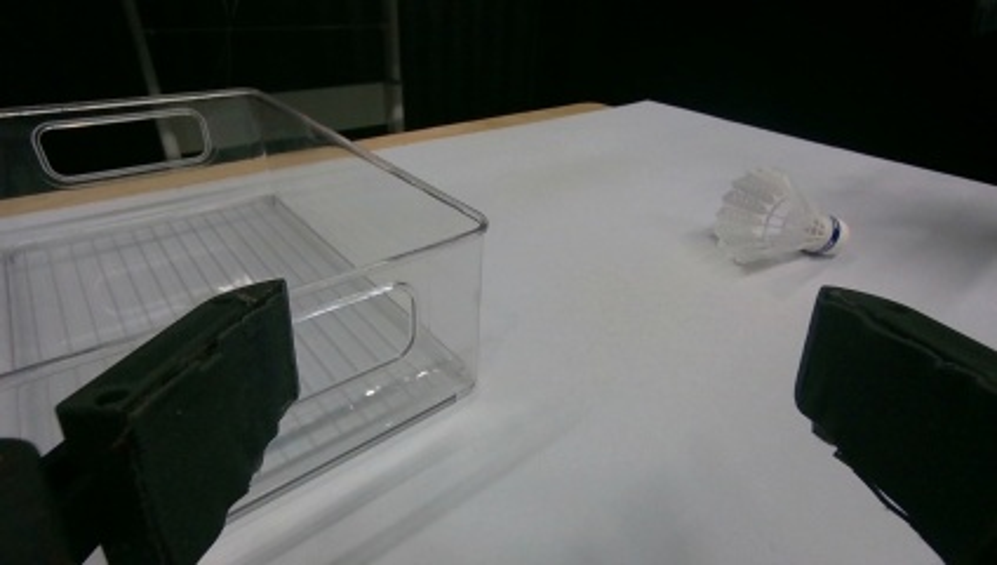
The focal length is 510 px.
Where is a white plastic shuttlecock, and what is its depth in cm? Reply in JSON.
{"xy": [770, 224], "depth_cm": 32.0}
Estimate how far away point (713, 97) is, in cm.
100.7
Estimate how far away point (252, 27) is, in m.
1.349
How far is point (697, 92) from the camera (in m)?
1.047
